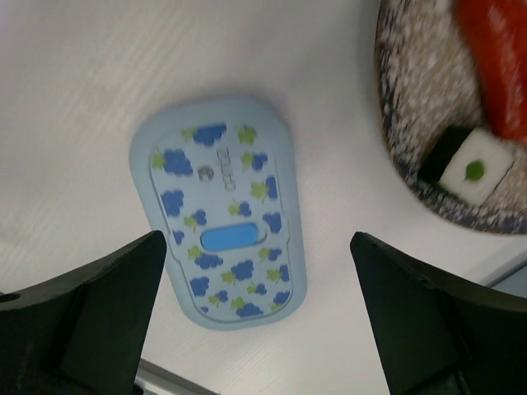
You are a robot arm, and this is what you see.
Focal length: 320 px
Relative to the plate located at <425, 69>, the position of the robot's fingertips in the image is lower.
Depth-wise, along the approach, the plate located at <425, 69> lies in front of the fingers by 3.8 inches.
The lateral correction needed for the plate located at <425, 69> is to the right.
